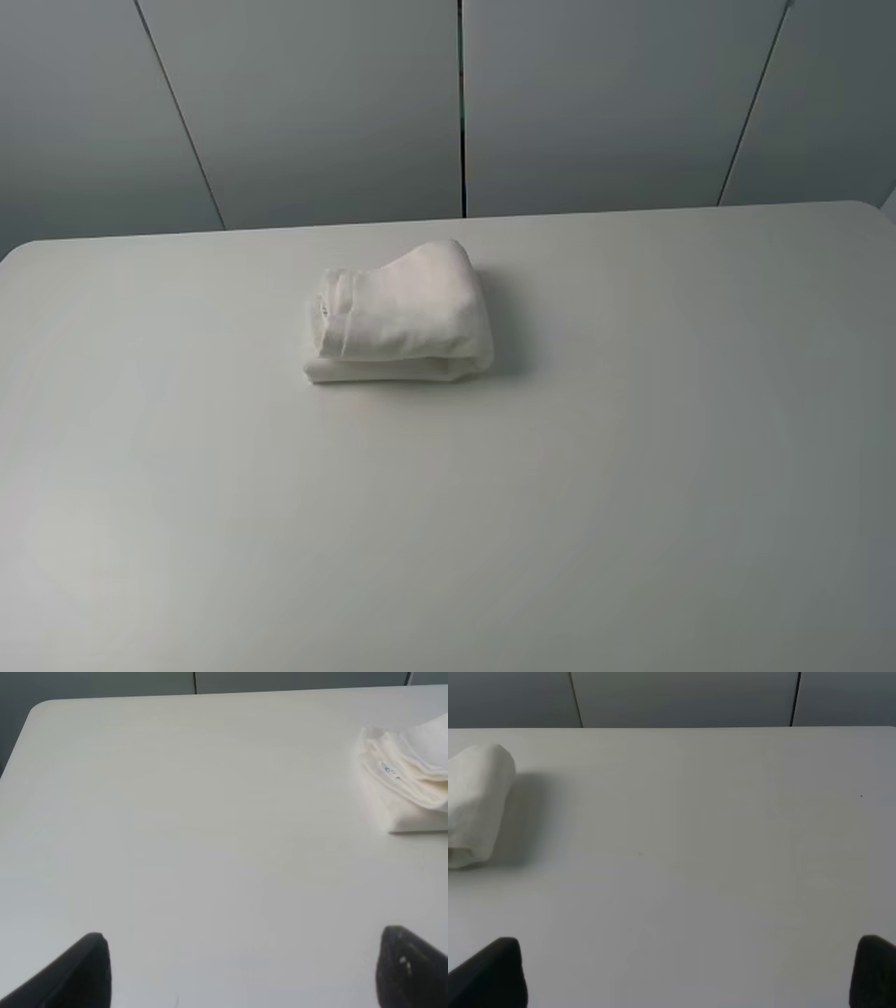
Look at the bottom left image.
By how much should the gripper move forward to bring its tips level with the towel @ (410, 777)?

~36.7 centimetres

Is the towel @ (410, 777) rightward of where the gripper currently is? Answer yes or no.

Yes

